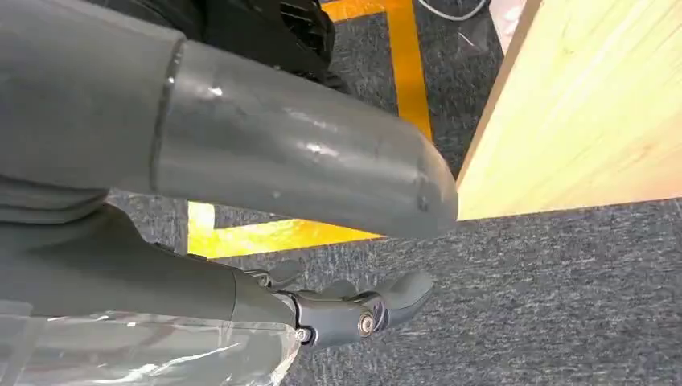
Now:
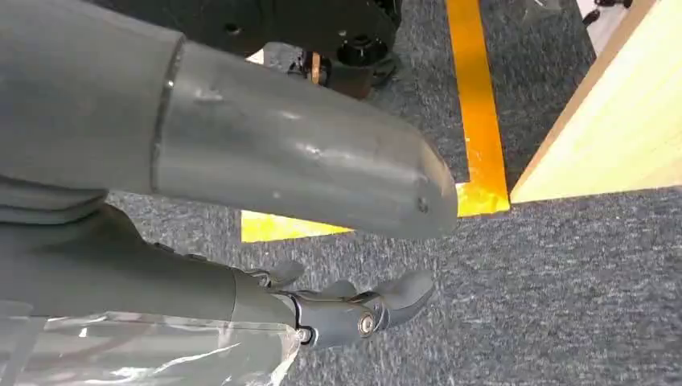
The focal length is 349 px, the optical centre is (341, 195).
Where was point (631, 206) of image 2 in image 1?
[545, 225]
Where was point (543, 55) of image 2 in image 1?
[473, 89]
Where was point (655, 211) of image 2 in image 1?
[564, 230]
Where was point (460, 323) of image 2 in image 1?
[398, 336]
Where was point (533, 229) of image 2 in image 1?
[463, 246]
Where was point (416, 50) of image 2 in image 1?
[361, 78]
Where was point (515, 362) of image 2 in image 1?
[447, 370]
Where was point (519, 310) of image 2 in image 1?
[450, 322]
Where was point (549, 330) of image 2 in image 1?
[477, 339]
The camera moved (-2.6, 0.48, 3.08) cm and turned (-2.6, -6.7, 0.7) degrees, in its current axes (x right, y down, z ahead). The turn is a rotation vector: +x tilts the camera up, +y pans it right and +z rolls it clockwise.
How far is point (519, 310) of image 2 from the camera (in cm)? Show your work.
Match in image 1: (450, 322)
Lens distortion: small
Corrected for the turn = (450, 322) rotated by (2.6, 6.7, -0.7) degrees = (496, 308)
Shift in x = 496 - 519 = -23 px
Pixels from centre = 496 - 341 = 155 px
Depth = (focal length * move right - pixels from centre * move ahead) / shift = (349 * (-2.6) - 155 * 3.08) / (-23) = (-907.4 - 477.4) / (-23) = -1384.8 / (-23) = 60.2 cm
